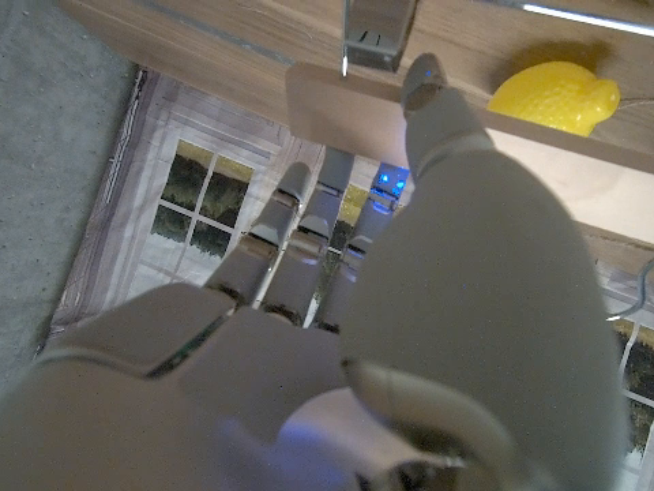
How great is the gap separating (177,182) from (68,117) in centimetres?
20.7

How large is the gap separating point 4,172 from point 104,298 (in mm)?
255

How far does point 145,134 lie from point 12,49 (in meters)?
0.193

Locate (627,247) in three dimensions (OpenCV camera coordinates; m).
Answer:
(0.464, 0.003, 0.425)

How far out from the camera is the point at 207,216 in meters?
0.653

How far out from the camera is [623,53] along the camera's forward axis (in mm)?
166

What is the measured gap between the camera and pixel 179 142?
2.163ft

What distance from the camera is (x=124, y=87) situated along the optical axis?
2.264ft

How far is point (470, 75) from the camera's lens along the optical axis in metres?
0.242

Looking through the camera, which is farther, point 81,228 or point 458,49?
point 81,228

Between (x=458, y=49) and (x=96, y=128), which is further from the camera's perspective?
(x=96, y=128)

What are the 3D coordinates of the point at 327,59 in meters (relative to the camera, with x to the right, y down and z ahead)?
(0.003, -0.175, 0.317)

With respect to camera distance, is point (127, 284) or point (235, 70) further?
point (127, 284)

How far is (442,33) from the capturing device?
0.710 feet

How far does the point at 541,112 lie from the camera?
18.2 cm

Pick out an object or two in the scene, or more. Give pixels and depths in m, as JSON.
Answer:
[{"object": "toy fruit", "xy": [553, 98], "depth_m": 0.178}]

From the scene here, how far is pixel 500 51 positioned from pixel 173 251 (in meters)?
0.647

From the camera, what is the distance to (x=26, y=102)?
55.8 centimetres
